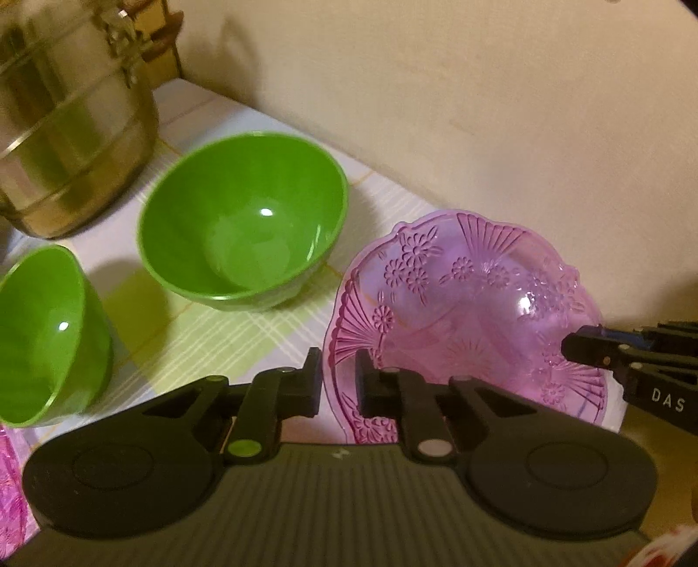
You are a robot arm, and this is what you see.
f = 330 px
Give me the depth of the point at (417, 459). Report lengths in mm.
56 millimetres.
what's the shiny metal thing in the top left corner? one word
pot
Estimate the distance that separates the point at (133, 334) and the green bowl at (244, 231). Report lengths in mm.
134 millimetres.
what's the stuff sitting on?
It's on a pale checked cloth with green patches, up against a beige wall.
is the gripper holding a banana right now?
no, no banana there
